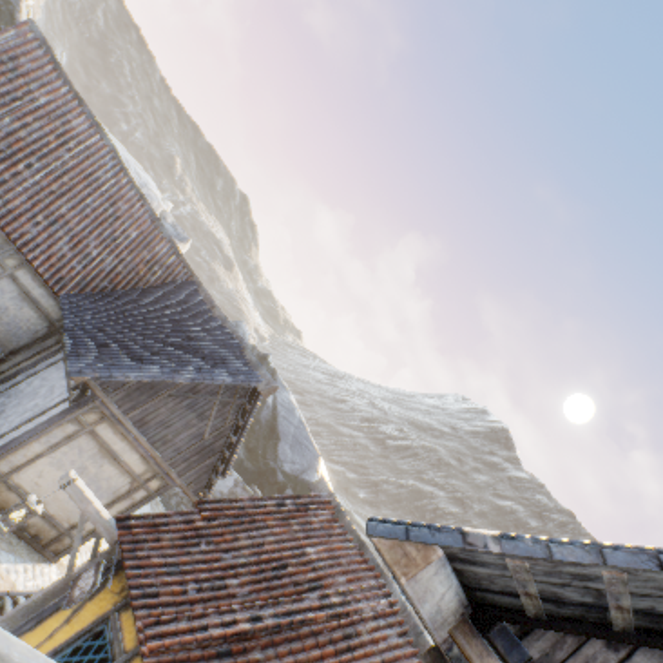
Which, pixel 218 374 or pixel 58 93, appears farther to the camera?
pixel 58 93

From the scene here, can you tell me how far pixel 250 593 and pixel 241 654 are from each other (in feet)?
3.38

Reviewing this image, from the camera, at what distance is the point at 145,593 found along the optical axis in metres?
8.28

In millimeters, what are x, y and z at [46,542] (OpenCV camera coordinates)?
(-6084, 4672, 13816)

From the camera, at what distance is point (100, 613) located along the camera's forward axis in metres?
8.76

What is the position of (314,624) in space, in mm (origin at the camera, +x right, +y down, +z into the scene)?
(-182, 4211, 8372)

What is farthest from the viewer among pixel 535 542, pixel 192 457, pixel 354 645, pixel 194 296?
pixel 194 296

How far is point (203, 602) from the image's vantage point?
8472 mm

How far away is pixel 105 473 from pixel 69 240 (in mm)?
6240

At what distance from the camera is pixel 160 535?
942 cm

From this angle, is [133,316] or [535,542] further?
[133,316]

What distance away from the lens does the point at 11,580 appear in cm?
1220

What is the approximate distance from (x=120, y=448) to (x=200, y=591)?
5751mm

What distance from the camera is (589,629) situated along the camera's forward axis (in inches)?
109

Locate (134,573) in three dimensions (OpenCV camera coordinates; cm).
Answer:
(-264, 339, 854)

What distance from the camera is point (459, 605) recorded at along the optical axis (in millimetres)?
3021

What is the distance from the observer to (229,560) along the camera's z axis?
9297 mm

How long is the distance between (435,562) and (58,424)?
11.7 m

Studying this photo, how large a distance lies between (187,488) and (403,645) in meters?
7.74

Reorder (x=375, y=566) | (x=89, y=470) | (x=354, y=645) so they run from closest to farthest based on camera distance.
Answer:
(x=354, y=645)
(x=375, y=566)
(x=89, y=470)

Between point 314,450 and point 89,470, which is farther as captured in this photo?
point 314,450

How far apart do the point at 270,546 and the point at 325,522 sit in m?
1.25

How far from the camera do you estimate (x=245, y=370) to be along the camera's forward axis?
14152 millimetres
